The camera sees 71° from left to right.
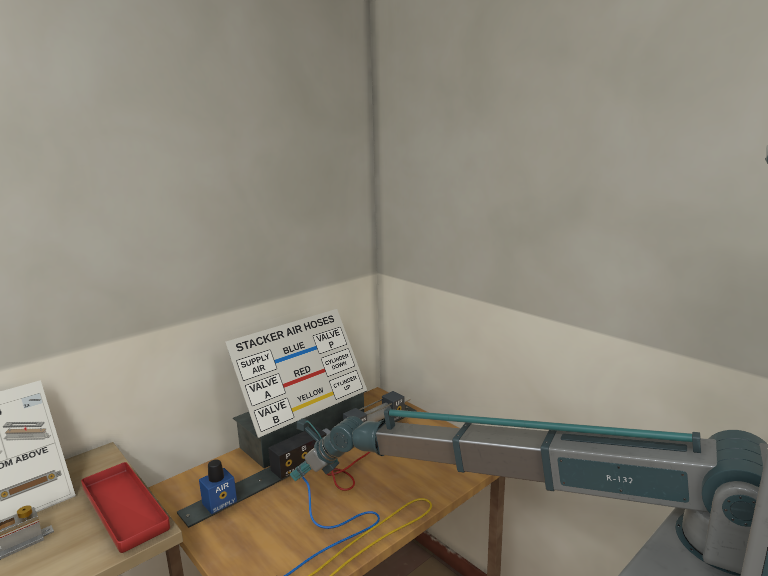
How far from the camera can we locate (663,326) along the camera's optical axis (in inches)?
52.96

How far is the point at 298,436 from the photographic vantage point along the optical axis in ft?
5.33

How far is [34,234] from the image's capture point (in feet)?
4.36

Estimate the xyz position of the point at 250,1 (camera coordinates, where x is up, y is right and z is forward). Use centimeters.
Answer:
(84.4, -39.3, 157.8)

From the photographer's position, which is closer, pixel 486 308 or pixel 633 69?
pixel 633 69

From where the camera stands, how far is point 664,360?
1361 mm

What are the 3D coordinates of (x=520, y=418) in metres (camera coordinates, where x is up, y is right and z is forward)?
(-0.426, 0.446, 1.751)

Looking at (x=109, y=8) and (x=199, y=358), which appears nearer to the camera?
(x=109, y=8)

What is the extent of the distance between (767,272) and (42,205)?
169.2 cm

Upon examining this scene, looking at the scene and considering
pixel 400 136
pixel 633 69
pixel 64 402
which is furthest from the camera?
pixel 400 136

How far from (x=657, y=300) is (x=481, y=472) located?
2.093 ft

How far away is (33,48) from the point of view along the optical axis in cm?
125.5

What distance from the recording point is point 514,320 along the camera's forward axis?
1.69 m

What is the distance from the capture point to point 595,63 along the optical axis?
133.3 cm

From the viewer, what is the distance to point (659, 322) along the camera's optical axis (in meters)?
1.35

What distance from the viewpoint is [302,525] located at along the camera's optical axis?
1.38 m

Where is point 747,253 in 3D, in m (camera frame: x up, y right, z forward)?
(0.076, 0.798, 1.176)

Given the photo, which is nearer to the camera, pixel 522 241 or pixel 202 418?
pixel 522 241

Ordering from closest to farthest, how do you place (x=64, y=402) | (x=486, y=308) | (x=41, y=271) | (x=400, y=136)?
(x=41, y=271) < (x=64, y=402) < (x=486, y=308) < (x=400, y=136)

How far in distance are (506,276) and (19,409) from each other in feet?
4.49

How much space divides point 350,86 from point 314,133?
0.23 meters

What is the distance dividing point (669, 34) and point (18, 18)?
1475mm

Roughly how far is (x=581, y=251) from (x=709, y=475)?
0.72m
